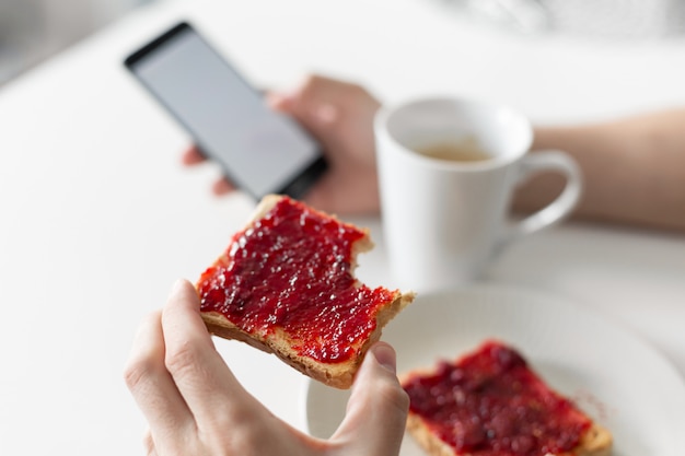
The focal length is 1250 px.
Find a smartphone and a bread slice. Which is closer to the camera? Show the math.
Smartphone: pixel (228, 116), depth ≈ 74.3 cm
Bread slice: pixel (299, 291), depth ≈ 55.7 cm
Compare the depths: 55.7 < 74.3
Closer: bread slice
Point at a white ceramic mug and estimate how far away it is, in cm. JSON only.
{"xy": [457, 191], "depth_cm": 67.4}
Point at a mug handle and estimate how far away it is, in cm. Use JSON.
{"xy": [558, 202], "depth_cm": 73.7}
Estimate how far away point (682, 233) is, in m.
0.766
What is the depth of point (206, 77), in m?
0.732
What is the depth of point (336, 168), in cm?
79.7
